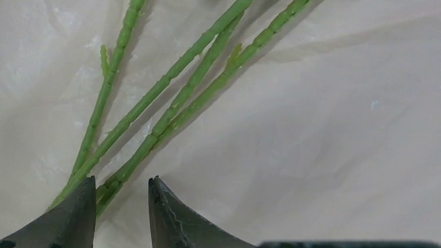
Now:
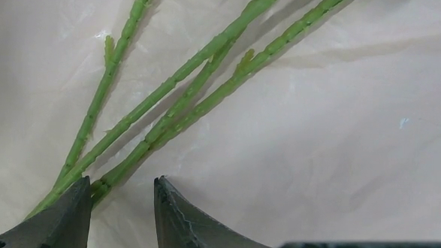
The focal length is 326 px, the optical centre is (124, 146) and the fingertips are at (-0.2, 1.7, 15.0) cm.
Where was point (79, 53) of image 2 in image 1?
[72, 63]
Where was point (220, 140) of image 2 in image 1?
[215, 135]
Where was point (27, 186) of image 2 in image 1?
[32, 191]
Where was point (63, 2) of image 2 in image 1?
[52, 15]
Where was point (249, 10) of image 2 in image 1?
[232, 8]
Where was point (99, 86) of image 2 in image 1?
[99, 95]
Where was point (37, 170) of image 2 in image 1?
[42, 178]
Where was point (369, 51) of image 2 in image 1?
[336, 44]
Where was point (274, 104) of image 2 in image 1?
[260, 96]
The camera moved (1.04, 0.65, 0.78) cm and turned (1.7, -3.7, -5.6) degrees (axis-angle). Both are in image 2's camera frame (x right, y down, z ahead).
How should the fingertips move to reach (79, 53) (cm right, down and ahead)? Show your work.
In image 1: (72, 63)
Lens distortion: small
Without the rotation = (72, 63) rotated by (-1.7, 3.7, 5.6) degrees = (101, 70)
Parallax in x = 101 - 79 = 22 px
Pixels from centre = 101 - 124 = -23 px
Depth = (focal length * move right - pixels from centre * move ahead) / parallax = (326 * 1.04 - (-23) * 0.78) / 22 = (339.04 - (-17.94)) / 22 = 356.98 / 22 = 16.2 cm
Right of the camera = (x - centre x) * depth / focal length = (79 - 124) * 16.2 / 326 = -2.2 cm
Down from the camera = (y - centre y) * depth / focal length = (53 - 146) * 16.2 / 326 = -4.6 cm
From the fingertips = (right, down, depth) - fingertips = (-2.2, -4.6, 16.2) - (-0.2, 1.7, 15.0) = (-2.0, -6.3, 1.2) cm
Between the fingers? no
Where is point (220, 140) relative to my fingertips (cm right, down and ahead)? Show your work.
In image 1: (215, 135)
Lens distortion: small
Without the rotation = (215, 135) rotated by (-1.7, 3.7, 5.6) degrees = (238, 155)
Parallax in x = 238 - 220 = 18 px
Pixels from centre = 238 - 124 = 114 px
Depth = (focal length * move right - pixels from centre * move ahead) / parallax = (326 * 1.04 - 114 * 0.78) / 18 = (339.04 - 88.92) / 18 = 250.12 / 18 = 13.9 cm
Right of the camera = (x - centre x) * depth / focal length = (220 - 124) * 13.9 / 326 = 4.1 cm
Down from the camera = (y - centre y) * depth / focal length = (140 - 146) * 13.9 / 326 = -0.3 cm
From the fingertips = (right, down, depth) - fingertips = (4.1, -0.3, 13.9) - (-0.2, 1.7, 15.0) = (4.3, -2.0, -1.1) cm
Between the fingers? no
